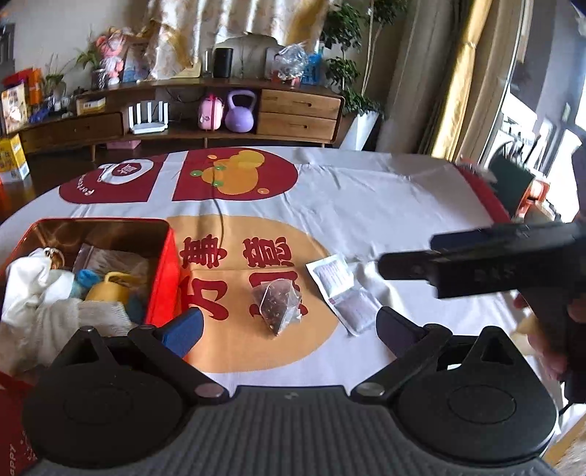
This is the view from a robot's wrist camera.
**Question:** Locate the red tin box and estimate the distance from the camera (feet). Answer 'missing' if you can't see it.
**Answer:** (163, 275), 0.7 feet

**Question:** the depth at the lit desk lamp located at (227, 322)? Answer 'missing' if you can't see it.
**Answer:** missing

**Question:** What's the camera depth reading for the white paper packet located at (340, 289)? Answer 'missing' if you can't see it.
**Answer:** The camera sees the white paper packet located at (340, 289) at a depth of 1.0 feet.

